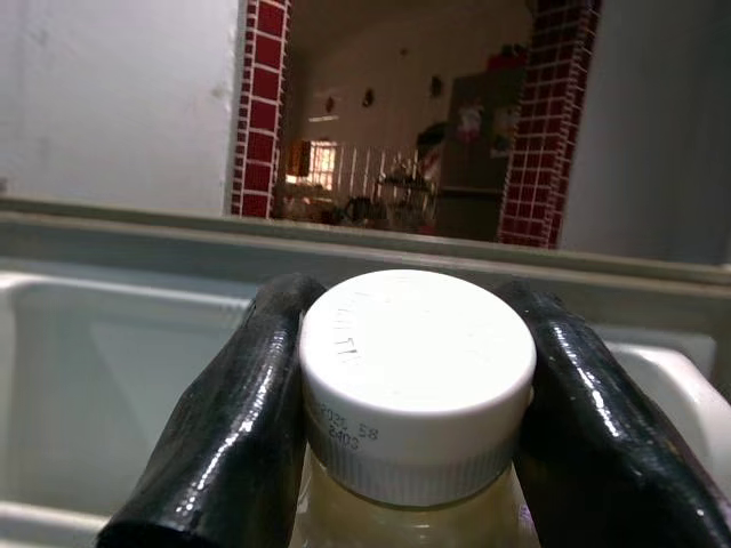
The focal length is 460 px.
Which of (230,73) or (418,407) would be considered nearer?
(418,407)

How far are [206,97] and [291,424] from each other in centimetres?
103.0

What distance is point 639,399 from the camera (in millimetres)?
62

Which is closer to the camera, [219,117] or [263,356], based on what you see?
[263,356]

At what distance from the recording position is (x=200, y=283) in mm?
249

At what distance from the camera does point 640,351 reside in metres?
0.210

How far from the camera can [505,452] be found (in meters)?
0.066

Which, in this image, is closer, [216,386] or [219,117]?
[216,386]

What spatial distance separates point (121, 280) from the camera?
0.827 feet

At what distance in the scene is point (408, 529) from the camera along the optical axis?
2.79 inches

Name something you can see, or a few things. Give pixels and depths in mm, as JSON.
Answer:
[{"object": "white-capped bottle", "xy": [416, 353], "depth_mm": 65}]

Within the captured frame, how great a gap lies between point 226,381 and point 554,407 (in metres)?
0.047

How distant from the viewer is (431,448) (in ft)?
0.192

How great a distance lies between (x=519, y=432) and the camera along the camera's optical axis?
69mm

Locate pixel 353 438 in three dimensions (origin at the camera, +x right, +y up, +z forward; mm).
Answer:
(-1, -22, 61)

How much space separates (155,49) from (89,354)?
86.5cm

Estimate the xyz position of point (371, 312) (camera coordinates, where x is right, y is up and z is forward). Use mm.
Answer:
(1, -6, 71)
